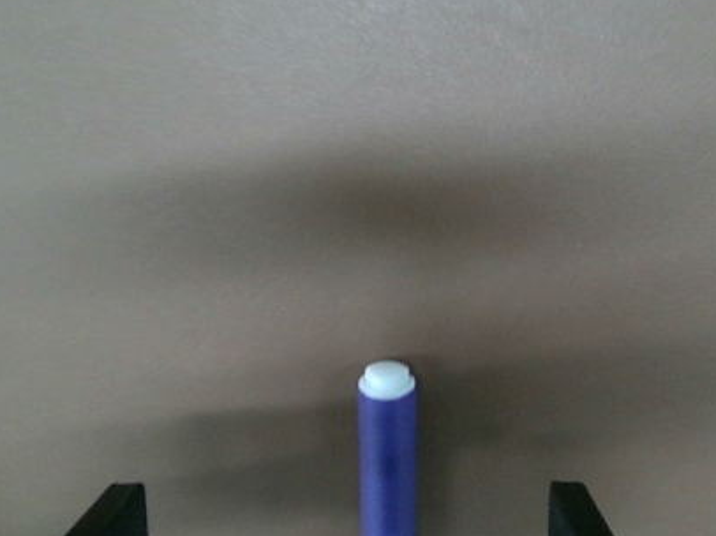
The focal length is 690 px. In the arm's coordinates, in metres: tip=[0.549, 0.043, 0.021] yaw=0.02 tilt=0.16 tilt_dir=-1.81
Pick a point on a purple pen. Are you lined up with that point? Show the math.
Purple pen: at (388, 390)
Spot straight below the gripper: (357, 445)
Offset right in the image ≈ 0.009 m
Offset up in the image ≈ 0.018 m
Image right, in the arm's axes = (cos(yaw), sin(yaw)) = (cos(0.02), sin(0.02)) = (1.000, 0.020)
Image up, in the arm's axes = (-sin(yaw), cos(yaw)) = (-0.020, 1.000)
Move = offset right · image right + offset up · image up = 0.009 · (1.000, 0.020) + 0.018 · (-0.020, 1.000) = (0.009, 0.018) m
New position = tip + move = (0.549, 0.043) + (0.009, 0.018) = (0.558, 0.061) m
Length of the move = √(0.009² + 0.018²) = 0.02012 m
Lined up (within 0.02 m)? 0.02012 ≥ 0.02, so no
